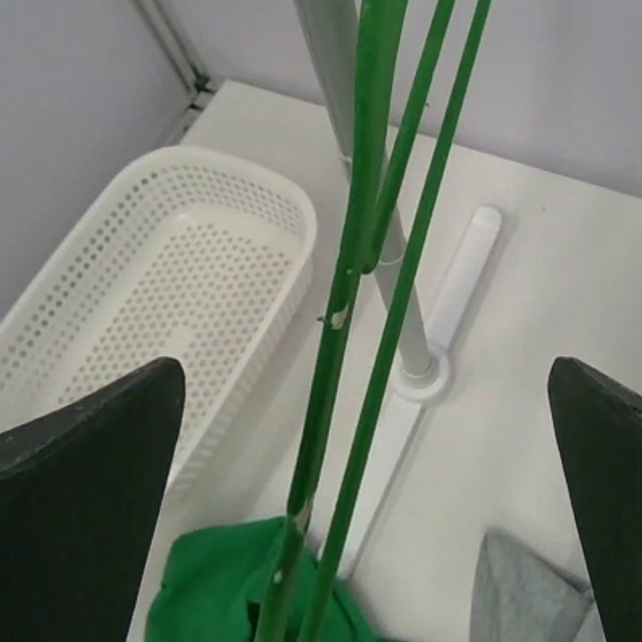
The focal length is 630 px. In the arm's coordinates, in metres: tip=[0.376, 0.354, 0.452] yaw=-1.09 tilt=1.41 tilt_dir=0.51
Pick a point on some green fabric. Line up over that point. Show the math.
Green fabric: at (207, 605)
Spot straight below the gripper: (452, 573)
Error right in the picture ~ -0.194 m
Error up in the picture ~ -0.025 m
Picture right, in the arm's axes = (cos(yaw), sin(yaw)) = (cos(-1.09), sin(-1.09)) = (0.462, -0.887)
Picture up, in the arm's axes = (-sin(yaw), cos(yaw)) = (0.887, 0.462)
Move = error right * picture right + error up * picture up = -0.194 * (0.462, -0.887) + (-0.025) * (0.887, 0.462) = (-0.112, 0.161) m
Target = tip + move = (0.376, 0.354) + (-0.112, 0.161) = (0.264, 0.515) m
Length of the move = sqrt((-0.112)**2 + 0.161**2) = 0.196 m
Lined up already (within 0.02 m)? 0.196 >= 0.02, so no
